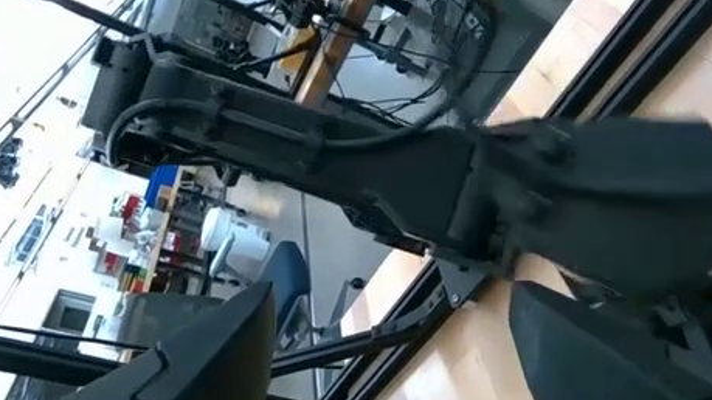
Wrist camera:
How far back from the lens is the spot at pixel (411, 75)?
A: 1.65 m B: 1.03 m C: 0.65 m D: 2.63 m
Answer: D
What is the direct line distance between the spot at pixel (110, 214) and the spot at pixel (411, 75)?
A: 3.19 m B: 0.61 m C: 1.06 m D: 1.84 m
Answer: A
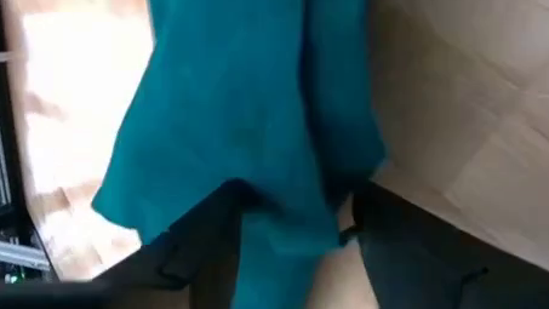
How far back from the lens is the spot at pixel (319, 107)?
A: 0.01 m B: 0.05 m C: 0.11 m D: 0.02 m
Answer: C
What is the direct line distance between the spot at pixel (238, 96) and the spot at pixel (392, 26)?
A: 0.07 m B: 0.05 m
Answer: B
